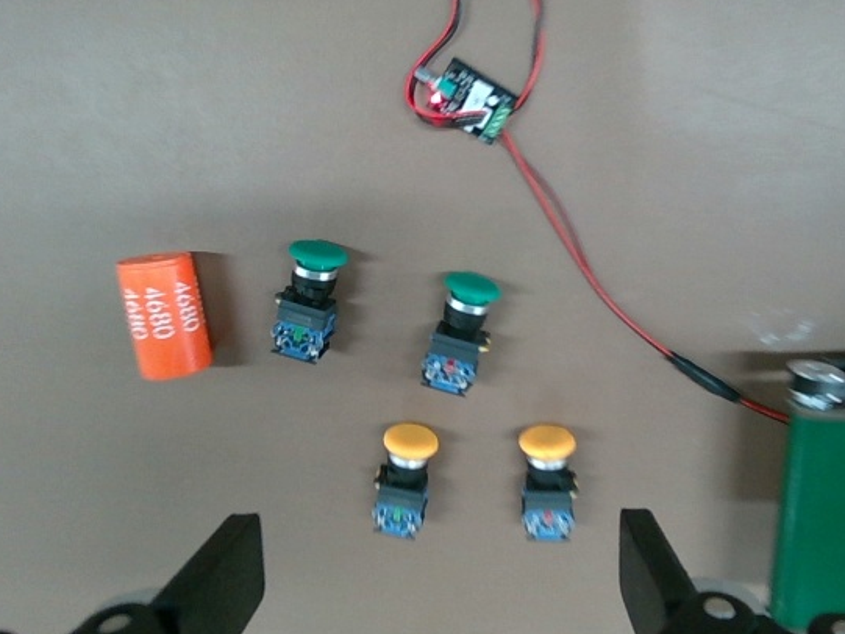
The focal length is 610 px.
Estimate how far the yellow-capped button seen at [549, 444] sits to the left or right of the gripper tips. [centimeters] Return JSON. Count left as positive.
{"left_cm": -5.6}
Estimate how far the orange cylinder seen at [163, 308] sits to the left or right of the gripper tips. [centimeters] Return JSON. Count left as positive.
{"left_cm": 20.1}
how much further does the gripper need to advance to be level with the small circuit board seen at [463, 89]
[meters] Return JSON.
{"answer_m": 0.233}
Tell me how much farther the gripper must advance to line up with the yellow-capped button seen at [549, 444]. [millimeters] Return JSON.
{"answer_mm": 252}
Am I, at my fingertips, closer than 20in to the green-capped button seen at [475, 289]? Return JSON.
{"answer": true}
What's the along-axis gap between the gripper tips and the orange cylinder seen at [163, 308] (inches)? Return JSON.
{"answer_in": 9.3}
